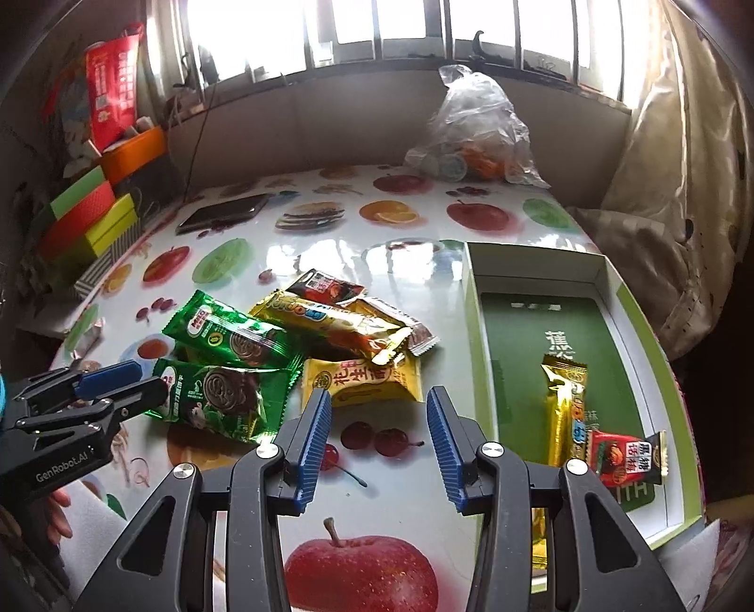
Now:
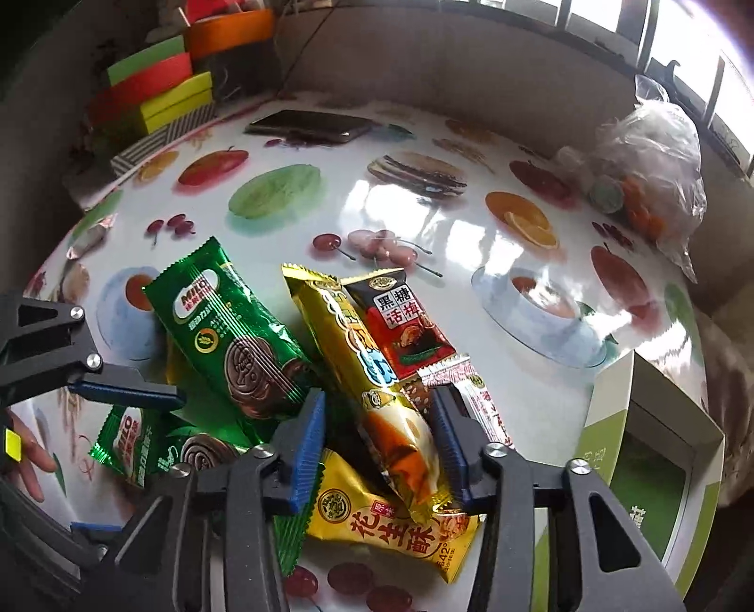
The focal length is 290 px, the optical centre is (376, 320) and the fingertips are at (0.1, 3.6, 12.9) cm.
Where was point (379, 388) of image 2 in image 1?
[324, 318]
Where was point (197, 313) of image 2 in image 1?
[204, 328]
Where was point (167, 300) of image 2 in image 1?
[181, 329]
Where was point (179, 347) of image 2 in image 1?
[197, 349]
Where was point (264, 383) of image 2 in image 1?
[257, 346]
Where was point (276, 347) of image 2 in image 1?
[258, 327]
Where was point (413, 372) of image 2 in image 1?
[342, 302]
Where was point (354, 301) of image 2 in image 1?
[295, 294]
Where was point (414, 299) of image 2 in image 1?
[327, 275]
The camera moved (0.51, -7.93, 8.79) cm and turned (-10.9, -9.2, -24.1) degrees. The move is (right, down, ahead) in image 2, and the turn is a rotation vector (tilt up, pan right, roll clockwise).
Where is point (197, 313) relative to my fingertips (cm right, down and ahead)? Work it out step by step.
In image 1: (204, 328)
Lens distortion: too large to triangulate
Depth by eye ≈ 12.6 cm
Right of the camera ≈ -9.0 cm
Down from the camera ≈ -0.3 cm
Offset = (right, down, depth) - fingertips = (-9.0, -0.3, 12.6) - (0.1, 3.6, 12.9) = (-9.1, -3.9, -0.3) cm
Between the fingers? no
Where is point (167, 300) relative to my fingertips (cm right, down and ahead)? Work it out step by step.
In image 1: (181, 329)
Lens distortion: large, but it has little effect on this depth
Corrected for the turn = (181, 329) rotated by (10.9, 9.2, 24.1) degrees = (259, 209)
Disparity in x = 259 - 167 = 92 px
Pixels from centre = 259 - 376 = -117 px
Depth = (focal length · move right - pixels from centre · move ahead) / disparity = (290 · 0.51 - (-117) · 8.79) / 92 = (147.9 - (-1028.43)) / 92 = 1176.33 / 92 = 12.8 cm
Right of the camera ≈ -11.4 cm
Down from the camera ≈ -1.1 cm
Offset = (right, down, depth) - fingertips = (-11.4, -1.1, 12.8) - (0.1, 3.6, 12.9) = (-11.5, -4.7, -0.1) cm
Between the fingers? no
